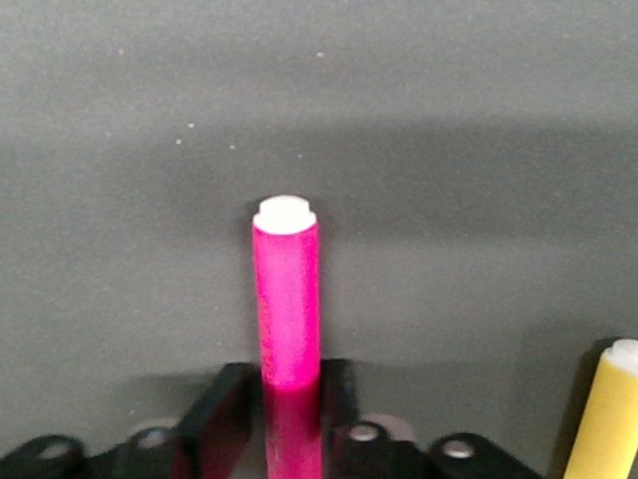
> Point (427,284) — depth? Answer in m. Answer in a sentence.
Along the camera's viewing axis, point (427,284) is 0.151 meters out.
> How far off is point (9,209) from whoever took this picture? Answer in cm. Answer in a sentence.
From the viewpoint of this photo, point (9,209) is 13.8 centimeters away.
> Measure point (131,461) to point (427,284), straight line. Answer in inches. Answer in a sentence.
From point (131,461) to point (427,284) it is 3.3 inches.
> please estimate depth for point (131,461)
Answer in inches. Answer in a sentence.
From the lens, point (131,461) is about 4.4 inches away.
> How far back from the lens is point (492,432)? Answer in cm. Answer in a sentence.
The range from the camera to point (492,432) is 16.9 centimeters.
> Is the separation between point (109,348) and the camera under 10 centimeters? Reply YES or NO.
NO
